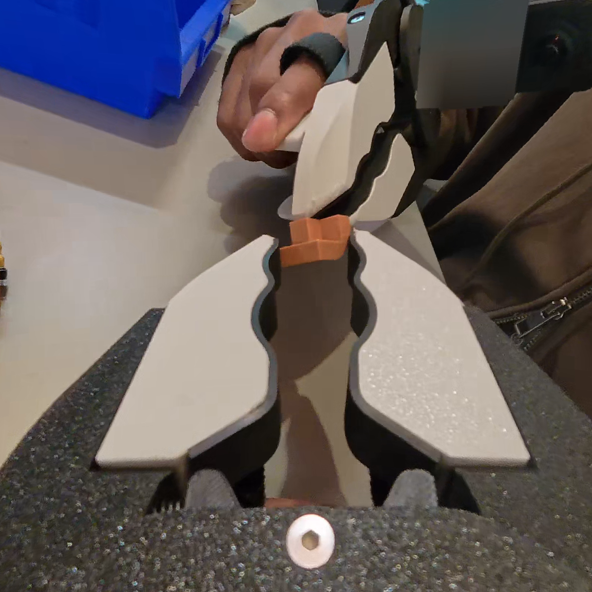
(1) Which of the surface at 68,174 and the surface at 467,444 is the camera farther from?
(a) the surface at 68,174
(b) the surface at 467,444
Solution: (a) the surface at 68,174
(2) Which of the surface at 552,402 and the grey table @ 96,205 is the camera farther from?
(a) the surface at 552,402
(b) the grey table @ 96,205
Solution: (b) the grey table @ 96,205
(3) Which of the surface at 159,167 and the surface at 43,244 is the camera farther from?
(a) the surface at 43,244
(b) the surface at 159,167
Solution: (b) the surface at 159,167
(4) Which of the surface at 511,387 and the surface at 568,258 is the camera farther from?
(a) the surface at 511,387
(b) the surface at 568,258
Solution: (b) the surface at 568,258
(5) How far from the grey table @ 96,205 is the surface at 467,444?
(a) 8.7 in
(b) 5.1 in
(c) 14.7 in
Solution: (a) 8.7 in
